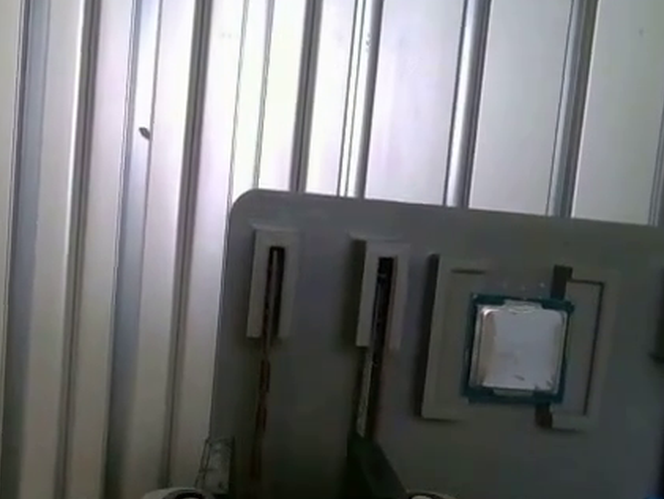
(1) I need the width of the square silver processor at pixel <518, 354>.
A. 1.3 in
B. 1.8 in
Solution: A
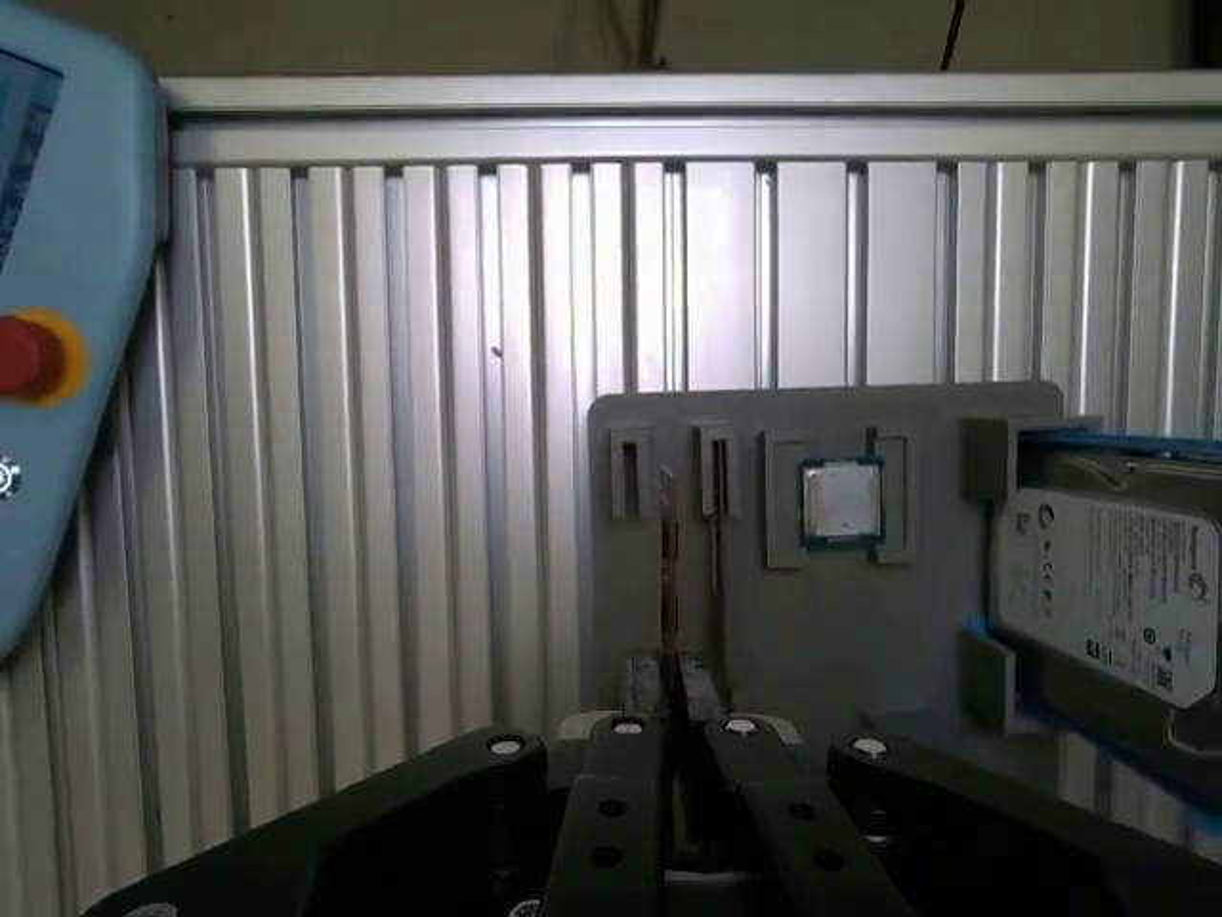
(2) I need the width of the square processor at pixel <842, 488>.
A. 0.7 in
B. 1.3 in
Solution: B
